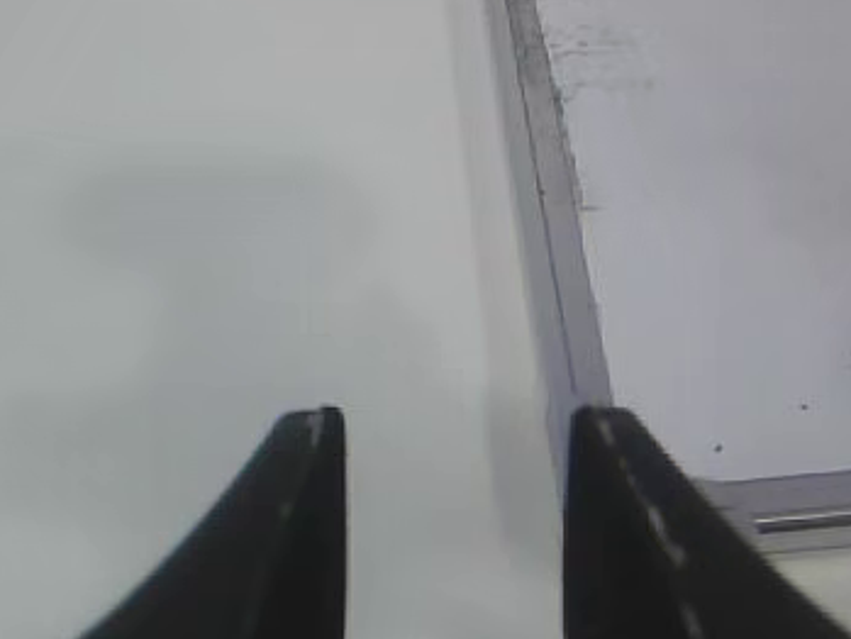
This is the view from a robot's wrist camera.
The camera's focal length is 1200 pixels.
is the board at (822,247) on the gripper's right side

yes

How far does the arm still need to advance before the fingertips are even with the board at (822,247) in meters?

0.231

